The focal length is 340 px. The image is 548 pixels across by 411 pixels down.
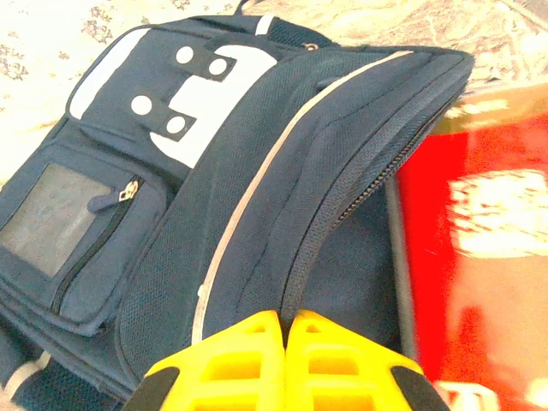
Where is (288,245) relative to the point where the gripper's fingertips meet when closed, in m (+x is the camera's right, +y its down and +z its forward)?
(0.002, -0.023, 0.008)

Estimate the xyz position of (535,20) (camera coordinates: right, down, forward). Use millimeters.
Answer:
(329, -238, 426)

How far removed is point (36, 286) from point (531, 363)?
0.294m

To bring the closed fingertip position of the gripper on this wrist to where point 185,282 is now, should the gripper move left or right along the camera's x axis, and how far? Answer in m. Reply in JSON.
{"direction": "left", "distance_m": 0.054}

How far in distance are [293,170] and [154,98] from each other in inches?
7.77

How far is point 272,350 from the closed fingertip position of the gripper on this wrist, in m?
0.025

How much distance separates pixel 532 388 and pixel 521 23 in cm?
48.0

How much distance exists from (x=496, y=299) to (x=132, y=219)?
0.224 m

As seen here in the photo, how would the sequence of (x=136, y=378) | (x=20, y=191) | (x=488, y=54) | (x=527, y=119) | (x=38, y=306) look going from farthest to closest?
1. (x=488, y=54)
2. (x=20, y=191)
3. (x=38, y=306)
4. (x=136, y=378)
5. (x=527, y=119)

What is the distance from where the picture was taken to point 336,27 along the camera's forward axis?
44.5 centimetres

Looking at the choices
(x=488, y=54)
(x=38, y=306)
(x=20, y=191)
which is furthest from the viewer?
(x=488, y=54)

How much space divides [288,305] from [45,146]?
0.312 metres

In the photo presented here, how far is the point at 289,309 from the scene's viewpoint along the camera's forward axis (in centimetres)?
8.9

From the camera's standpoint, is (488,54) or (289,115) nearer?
(289,115)

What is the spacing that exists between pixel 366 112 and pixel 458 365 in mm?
103

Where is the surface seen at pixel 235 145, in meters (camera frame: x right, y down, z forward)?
(-0.026, -0.037, 0.208)

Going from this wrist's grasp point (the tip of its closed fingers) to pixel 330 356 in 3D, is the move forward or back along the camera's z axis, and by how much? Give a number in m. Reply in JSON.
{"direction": "back", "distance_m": 0.022}

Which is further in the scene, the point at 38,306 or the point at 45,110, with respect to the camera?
the point at 45,110

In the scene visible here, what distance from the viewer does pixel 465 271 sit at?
0.452 ft

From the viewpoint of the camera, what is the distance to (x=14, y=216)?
0.908 ft

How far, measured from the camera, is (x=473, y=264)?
13.7 centimetres

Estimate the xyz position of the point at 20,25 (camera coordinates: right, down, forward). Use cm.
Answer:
(-30.0, -21.0, 38.7)

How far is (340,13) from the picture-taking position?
45.7 cm

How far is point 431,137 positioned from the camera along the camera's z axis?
0.161 meters

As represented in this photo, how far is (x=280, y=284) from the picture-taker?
0.094 meters

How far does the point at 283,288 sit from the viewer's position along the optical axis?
0.092 metres
